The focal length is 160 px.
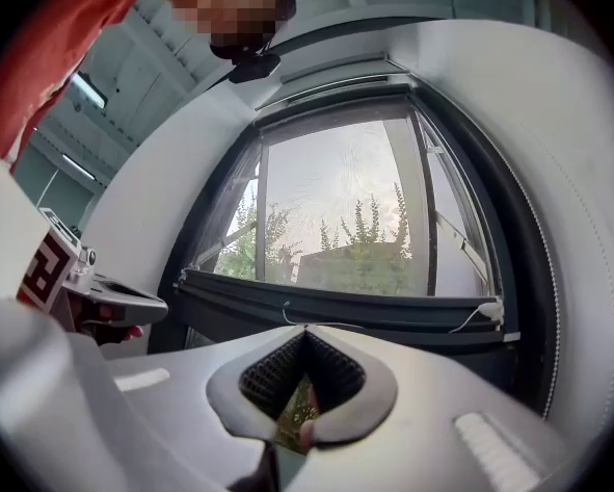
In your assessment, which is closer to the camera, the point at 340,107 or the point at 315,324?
the point at 315,324

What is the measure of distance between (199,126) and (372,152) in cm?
63.7

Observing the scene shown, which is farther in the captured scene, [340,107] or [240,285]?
[340,107]

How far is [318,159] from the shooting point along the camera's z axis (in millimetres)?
623

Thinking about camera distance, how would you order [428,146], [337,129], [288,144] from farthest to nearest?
[288,144]
[337,129]
[428,146]

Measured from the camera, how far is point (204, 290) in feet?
1.015

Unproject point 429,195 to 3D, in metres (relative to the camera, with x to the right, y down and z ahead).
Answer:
(0.393, -0.164, 0.425)

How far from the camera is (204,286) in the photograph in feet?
1.028

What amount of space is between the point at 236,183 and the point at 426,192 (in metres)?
0.685

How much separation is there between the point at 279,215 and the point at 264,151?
13.68 inches

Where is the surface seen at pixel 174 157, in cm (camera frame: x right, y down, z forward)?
(-38.9, -26.3, 34.6)

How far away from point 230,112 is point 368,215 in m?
0.713

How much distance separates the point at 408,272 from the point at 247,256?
634 mm

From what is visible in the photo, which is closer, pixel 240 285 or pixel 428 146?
pixel 240 285

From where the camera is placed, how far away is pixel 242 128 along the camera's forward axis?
59.9cm

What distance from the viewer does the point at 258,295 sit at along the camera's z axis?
25.3 centimetres

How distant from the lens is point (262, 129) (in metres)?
0.640

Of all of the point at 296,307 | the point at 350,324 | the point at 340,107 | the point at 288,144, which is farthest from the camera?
the point at 288,144

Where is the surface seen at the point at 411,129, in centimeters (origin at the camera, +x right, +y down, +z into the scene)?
(38.7, -42.8, 44.7)

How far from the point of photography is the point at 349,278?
56.7 cm

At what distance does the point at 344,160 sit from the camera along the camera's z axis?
22.94 inches

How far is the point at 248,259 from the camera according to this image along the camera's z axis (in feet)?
2.209

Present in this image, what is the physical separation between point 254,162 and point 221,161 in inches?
7.20
